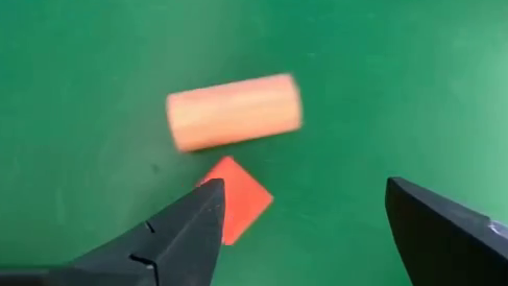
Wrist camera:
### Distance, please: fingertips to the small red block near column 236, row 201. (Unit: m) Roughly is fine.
0.07m

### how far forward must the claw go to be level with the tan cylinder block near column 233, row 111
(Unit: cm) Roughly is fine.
6cm

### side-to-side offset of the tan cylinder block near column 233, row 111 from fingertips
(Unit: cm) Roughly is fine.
3cm to the left

